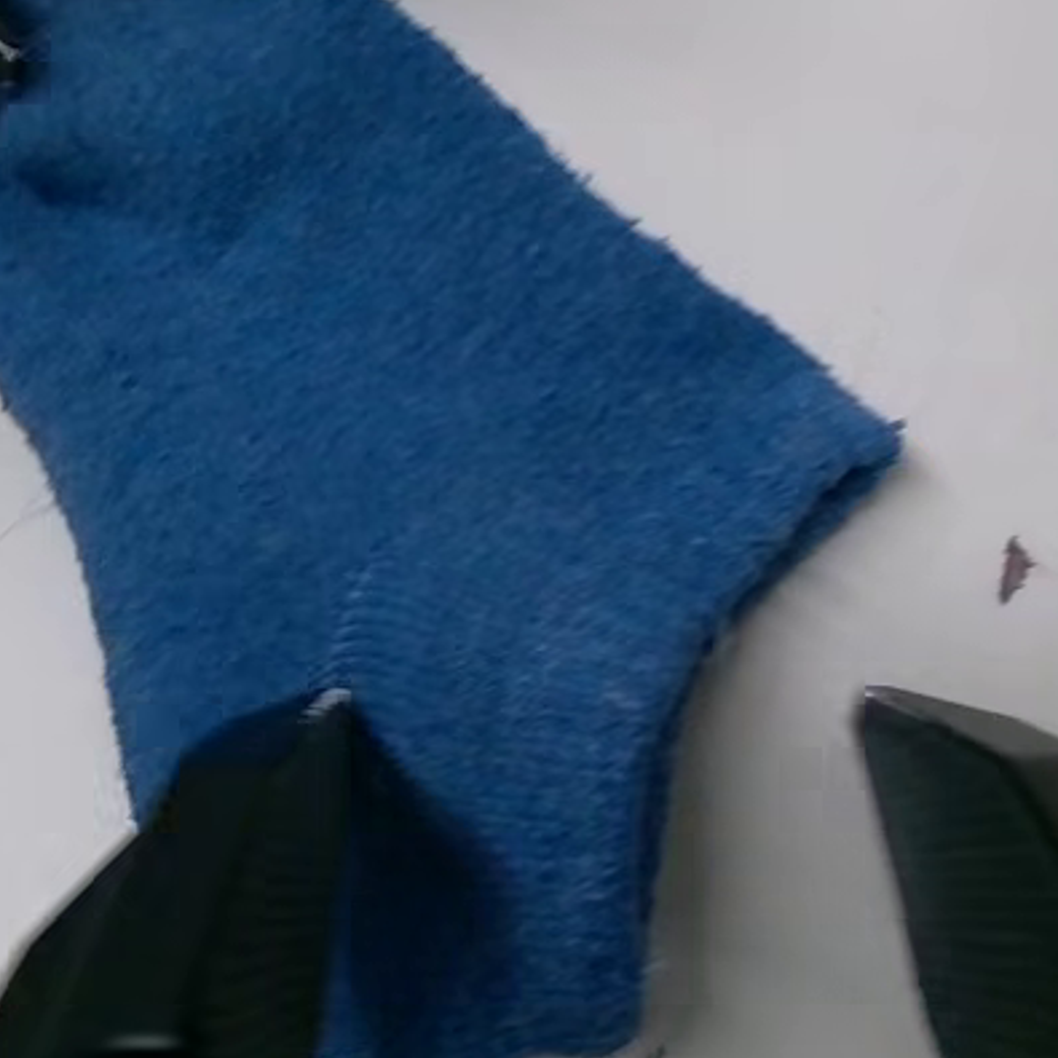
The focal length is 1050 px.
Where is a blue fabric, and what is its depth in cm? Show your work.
Position in the image: (395, 429)
Edge pixels: (119, 728), (581, 182)
Size in pixels = sqrt((581 - 119)^2 + (728 - 182)^2) = 715 px
Real size ≈ 8.3 cm
Distance from the camera = focal length * real size / size in pixels = 1050 * 8.3 / 715 = 12.2 cm
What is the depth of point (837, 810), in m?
0.10
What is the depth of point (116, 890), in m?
0.07
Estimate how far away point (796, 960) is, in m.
0.10
